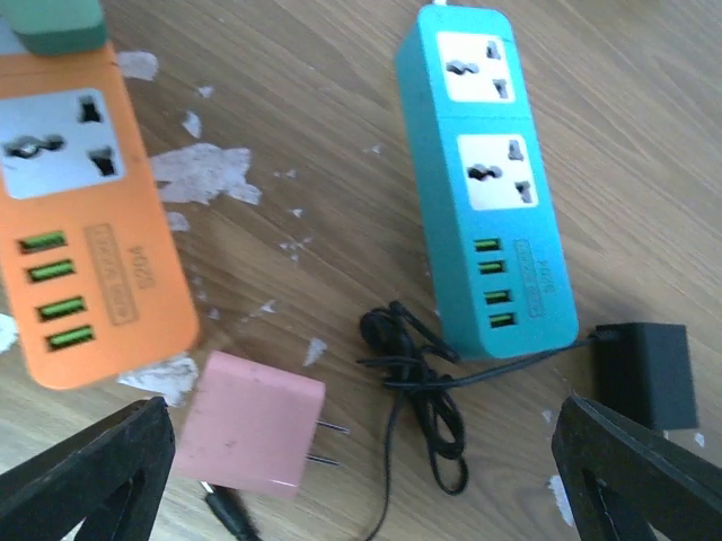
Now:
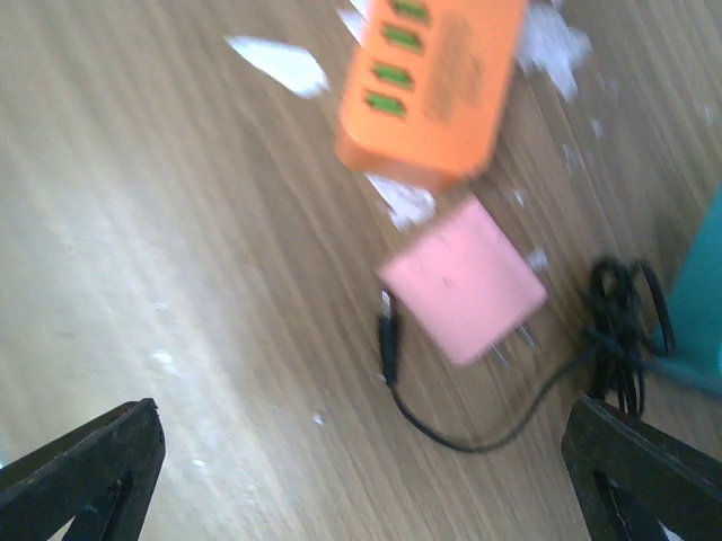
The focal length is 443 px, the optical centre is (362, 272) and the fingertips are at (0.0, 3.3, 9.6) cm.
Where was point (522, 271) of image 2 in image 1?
[293, 384]
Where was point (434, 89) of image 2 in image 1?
[107, 294]
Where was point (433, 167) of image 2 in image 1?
[148, 362]
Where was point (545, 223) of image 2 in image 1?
[303, 314]
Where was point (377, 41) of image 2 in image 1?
[28, 290]
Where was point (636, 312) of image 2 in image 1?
[413, 345]
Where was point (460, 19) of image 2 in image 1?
[97, 224]
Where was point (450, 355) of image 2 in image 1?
[278, 495]
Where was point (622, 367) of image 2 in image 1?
[429, 397]
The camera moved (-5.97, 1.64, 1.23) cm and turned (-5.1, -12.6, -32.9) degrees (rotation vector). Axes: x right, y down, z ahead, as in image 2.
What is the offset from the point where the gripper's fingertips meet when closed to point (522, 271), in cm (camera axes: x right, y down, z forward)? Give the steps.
In image 1: (293, 384)
Lens distortion: small
Without the rotation = (293, 384) rotated by (5.1, 12.6, 32.9) degrees = (349, 316)
Disparity in x = 349 - 522 = -173 px
Pixels from centre = 349 - 362 = -13 px
Depth = (focal length * move right - pixels from centre * move ahead) / disparity = (443 * (-5.97) - (-13) * 1.23) / (-173) = (-2644.71 - (-15.99)) / (-173) = -2628.72 / (-173) = 15.2 cm
Right of the camera = (x - centre x) * depth / focal length = (522 - 362) * 15.2 / 443 = 5.5 cm
Down from the camera = (y - centre y) * depth / focal length = (271 - 272) * 15.2 / 443 = 0.0 cm
From the fingertips = (right, down, depth) - fingertips = (5.5, 0.0, 15.2) - (0.0, 3.3, 9.6) = (5.5, -3.3, 5.6) cm
Would the fingertips close on that exact spot? no
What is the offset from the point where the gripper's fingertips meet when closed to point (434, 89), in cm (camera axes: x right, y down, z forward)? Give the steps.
In image 1: (107, 294)
Lens distortion: small
Without the rotation = (107, 294) rotated by (5.1, 12.6, 32.9) degrees = (253, 151)
Disparity in x = 253 - 434 = -181 px
Pixels from centre = 253 - 362 = -109 px
Depth = (focal length * move right - pixels from centre * move ahead) / disparity = (443 * (-5.97) - (-109) * 1.23) / (-181) = (-2644.71 - (-134.07)) / (-181) = -2510.64 / (-181) = 13.9 cm
Right of the camera = (x - centre x) * depth / focal length = (434 - 362) * 13.9 / 443 = 2.3 cm
Down from the camera = (y - centre y) * depth / focal length = (89 - 272) * 13.9 / 443 = -5.7 cm
From the fingertips = (right, down, depth) - fingertips = (2.3, -5.7, 13.9) - (0.0, 3.3, 9.6) = (2.3, -9.0, 4.3) cm
Would the fingertips close on that exact spot? no
